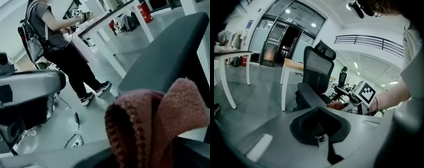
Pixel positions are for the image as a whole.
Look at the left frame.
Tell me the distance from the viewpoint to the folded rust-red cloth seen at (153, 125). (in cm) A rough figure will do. 8 centimetres
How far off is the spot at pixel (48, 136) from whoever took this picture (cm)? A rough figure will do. 191 centimetres
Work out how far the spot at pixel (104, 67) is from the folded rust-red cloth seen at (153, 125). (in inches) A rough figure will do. 89 inches
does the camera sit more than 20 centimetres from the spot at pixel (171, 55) nope
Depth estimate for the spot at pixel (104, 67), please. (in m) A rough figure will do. 2.32 metres
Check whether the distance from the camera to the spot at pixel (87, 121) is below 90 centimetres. nope
